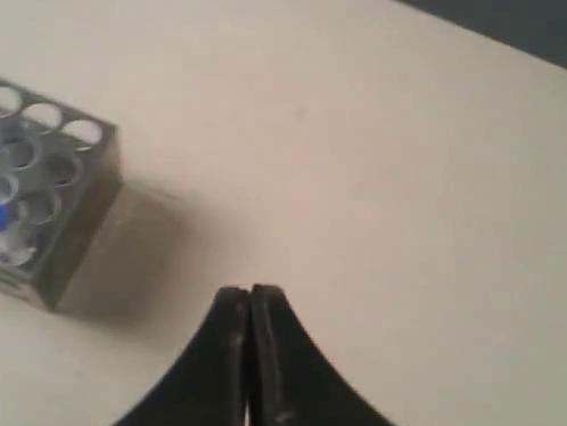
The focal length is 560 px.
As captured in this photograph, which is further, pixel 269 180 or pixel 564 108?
pixel 564 108

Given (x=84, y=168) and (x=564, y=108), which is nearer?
(x=84, y=168)

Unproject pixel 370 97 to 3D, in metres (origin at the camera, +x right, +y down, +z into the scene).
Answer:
(0.080, -0.106, 0.514)

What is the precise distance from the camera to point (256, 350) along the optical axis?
97 millimetres

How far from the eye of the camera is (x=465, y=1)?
638mm

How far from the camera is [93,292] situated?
1.265 feet

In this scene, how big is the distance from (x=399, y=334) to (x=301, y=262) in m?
0.09

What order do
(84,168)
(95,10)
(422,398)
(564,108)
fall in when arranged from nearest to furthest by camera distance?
(84,168)
(422,398)
(95,10)
(564,108)

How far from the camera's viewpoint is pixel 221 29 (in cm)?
50.7

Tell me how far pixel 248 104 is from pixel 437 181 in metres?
0.18

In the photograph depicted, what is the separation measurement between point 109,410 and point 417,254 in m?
0.26

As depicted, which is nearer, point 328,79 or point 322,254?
point 322,254

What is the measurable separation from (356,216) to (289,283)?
82 mm

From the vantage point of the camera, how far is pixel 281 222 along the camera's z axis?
1.448 ft

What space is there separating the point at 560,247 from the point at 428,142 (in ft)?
0.46

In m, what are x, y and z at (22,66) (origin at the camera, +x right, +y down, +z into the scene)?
(-0.213, -0.119, 0.443)

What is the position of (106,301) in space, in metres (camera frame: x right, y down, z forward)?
(-0.122, 0.060, 0.385)

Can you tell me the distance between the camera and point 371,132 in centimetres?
49.8

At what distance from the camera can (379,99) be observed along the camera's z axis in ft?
1.69

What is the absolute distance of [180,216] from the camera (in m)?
0.42

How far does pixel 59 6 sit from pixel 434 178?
14.17 inches

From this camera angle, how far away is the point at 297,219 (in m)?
0.45

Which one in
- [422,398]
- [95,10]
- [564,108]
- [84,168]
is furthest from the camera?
[564,108]
